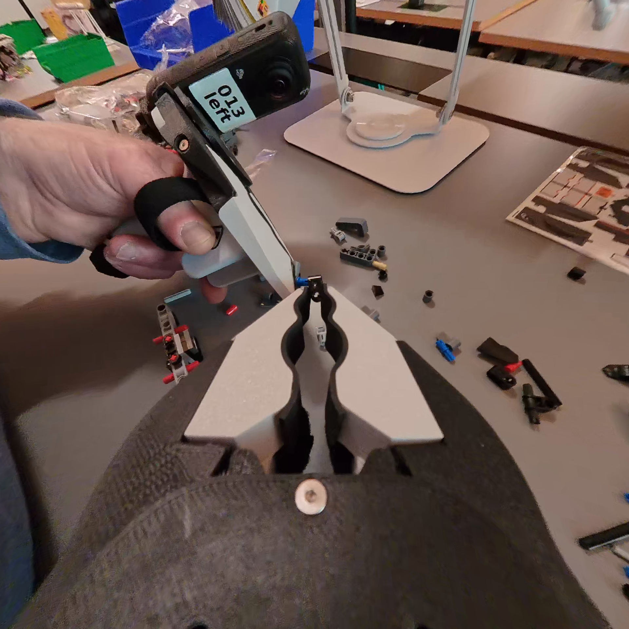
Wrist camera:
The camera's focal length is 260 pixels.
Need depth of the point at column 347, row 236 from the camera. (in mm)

258 millimeters

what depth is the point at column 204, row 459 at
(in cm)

5.9 centimeters

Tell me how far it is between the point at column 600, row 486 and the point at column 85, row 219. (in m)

0.340 meters

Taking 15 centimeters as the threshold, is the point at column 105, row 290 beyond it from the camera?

Yes

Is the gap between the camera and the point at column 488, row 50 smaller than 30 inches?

No

